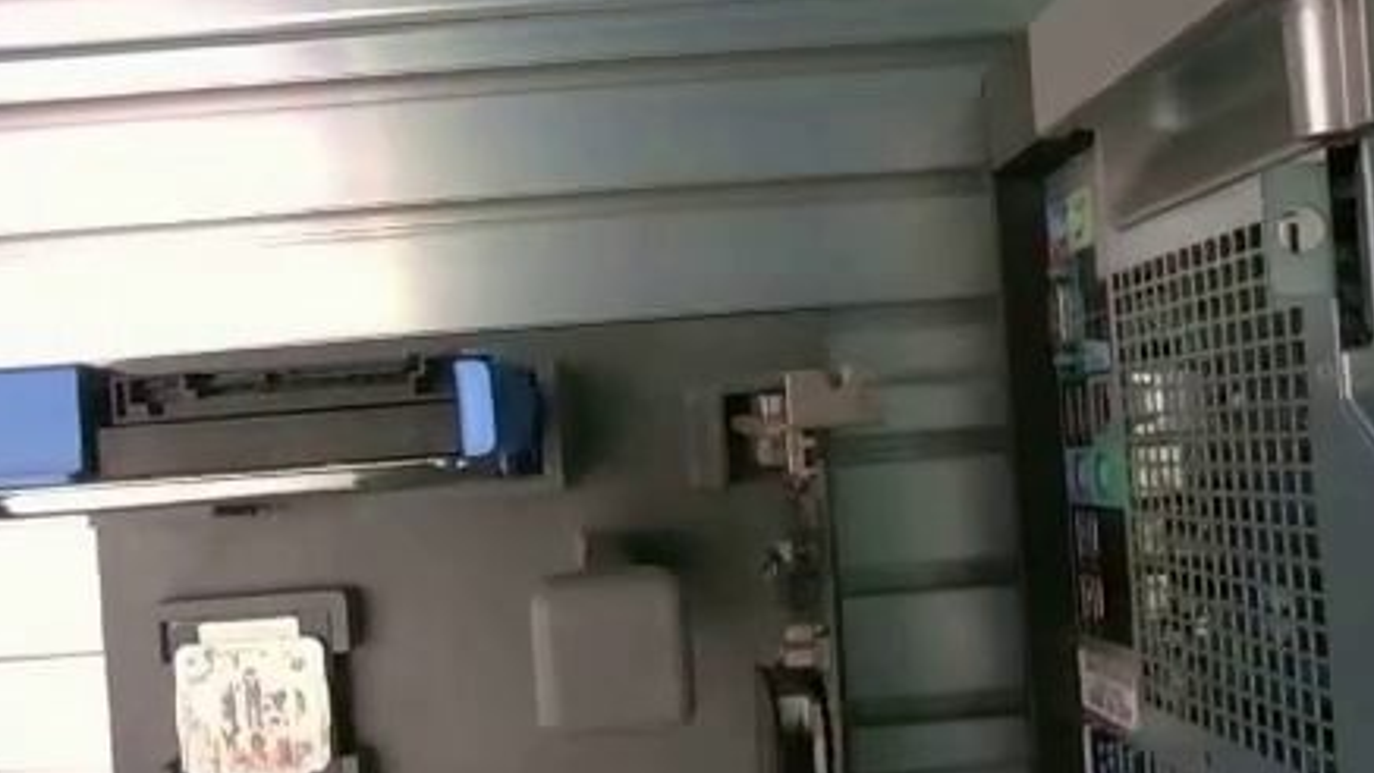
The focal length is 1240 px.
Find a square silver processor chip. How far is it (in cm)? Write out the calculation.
Location: (256, 724)
Edge pixels: (179, 711), (329, 703)
Size in the image = sqrt((329 - 179)**2 + (711 - 703)**2) = 150 px
Actual size ~ 4.3 cm
Distance = focal length * actual size / size in the image = 1240 * 4.3 / 150 = 35.5 cm
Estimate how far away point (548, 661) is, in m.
0.230
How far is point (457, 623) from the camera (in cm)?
36.4
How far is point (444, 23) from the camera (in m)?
0.375
